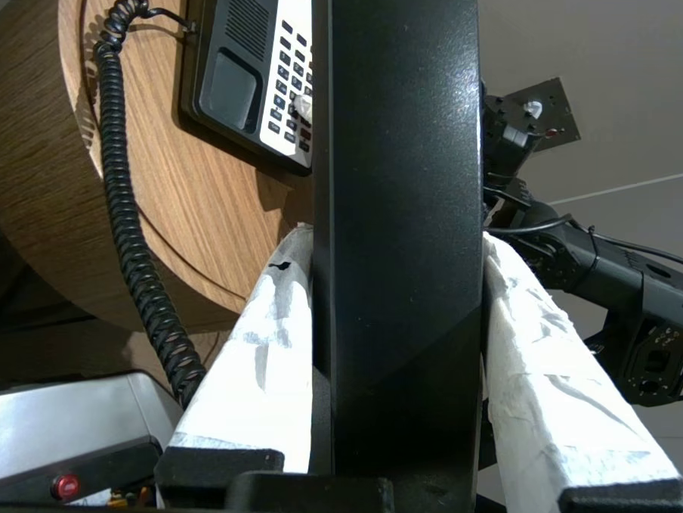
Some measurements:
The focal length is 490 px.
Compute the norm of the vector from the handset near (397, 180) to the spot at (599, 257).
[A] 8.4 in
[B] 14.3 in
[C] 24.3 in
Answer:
B
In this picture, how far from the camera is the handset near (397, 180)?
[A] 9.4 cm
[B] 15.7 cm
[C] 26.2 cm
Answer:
A
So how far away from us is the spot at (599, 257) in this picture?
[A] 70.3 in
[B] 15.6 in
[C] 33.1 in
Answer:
B
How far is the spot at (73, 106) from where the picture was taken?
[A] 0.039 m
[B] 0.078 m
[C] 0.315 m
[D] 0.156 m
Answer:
C
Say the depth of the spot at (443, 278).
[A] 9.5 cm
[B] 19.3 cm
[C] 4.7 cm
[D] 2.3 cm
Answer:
A
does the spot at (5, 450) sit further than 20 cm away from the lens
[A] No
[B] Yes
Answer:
B
